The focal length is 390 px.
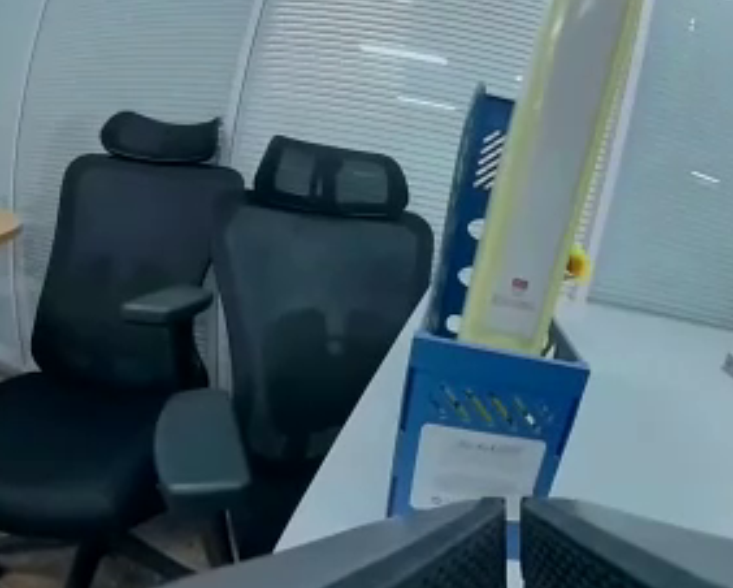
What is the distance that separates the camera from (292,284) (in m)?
0.84

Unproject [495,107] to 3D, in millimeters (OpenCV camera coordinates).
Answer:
(115, -184, 350)

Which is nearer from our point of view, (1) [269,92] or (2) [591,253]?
(2) [591,253]

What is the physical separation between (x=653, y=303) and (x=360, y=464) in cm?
107.1

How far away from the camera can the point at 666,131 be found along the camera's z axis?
84.0 cm

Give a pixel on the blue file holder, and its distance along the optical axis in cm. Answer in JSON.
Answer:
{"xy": [495, 420], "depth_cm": 17.4}

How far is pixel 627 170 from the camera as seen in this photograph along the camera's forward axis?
2.941 ft

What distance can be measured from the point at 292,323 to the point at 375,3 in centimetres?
89.0

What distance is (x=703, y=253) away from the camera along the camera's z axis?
866 millimetres

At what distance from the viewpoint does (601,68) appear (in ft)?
0.45

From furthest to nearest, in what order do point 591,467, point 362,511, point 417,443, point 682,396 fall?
point 682,396, point 591,467, point 362,511, point 417,443

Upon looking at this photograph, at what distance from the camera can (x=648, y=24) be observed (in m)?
0.80

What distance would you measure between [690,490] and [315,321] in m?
0.71

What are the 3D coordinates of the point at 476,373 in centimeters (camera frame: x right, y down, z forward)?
(4.9, 3.6, 17.1)

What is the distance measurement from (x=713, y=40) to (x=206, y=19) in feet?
5.03

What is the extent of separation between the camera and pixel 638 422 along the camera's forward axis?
0.34 metres

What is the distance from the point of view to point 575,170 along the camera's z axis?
0.15m

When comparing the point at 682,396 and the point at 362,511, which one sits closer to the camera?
the point at 362,511
